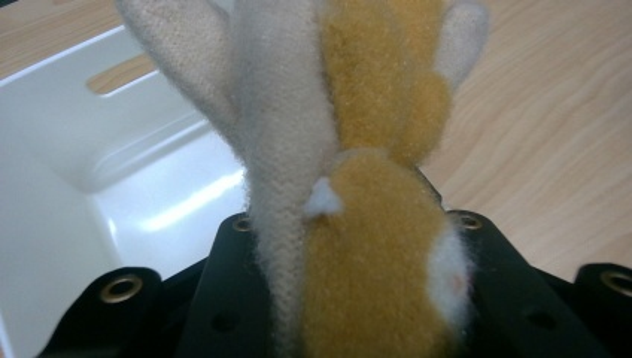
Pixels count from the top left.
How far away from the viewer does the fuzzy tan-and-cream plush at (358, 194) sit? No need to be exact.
It's 7 centimeters away.
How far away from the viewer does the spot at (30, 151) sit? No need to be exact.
It's 21 centimeters away.
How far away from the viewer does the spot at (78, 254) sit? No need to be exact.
It's 22 centimeters away.
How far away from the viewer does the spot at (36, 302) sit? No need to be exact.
It's 17 centimeters away.
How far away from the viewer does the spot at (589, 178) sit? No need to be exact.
It's 27 centimeters away.
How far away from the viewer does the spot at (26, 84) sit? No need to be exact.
It's 19 centimeters away.
